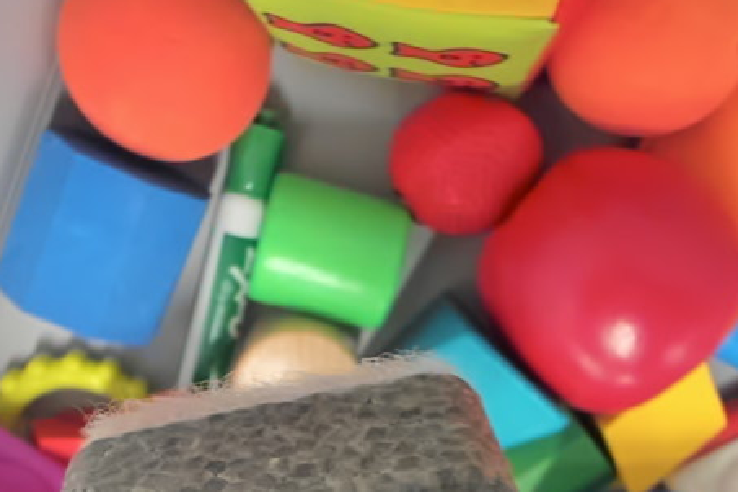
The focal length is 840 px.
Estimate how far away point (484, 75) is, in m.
0.232
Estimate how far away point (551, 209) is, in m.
0.240
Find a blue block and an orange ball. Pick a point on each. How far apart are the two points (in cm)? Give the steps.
Blue block: at (106, 225), depth: about 23.4 cm
Orange ball: at (163, 57), depth: about 22.2 cm
Gap in the image plane: about 4.6 cm
Depth gap = 23.4 - 22.2 = 1.2 cm
Straight-line distance = sqrt(gap in the image plane^2 + depth gap^2) = sqrt(4.6^2 + 1.2^2) = 4.8 cm
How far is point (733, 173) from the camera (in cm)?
26.0
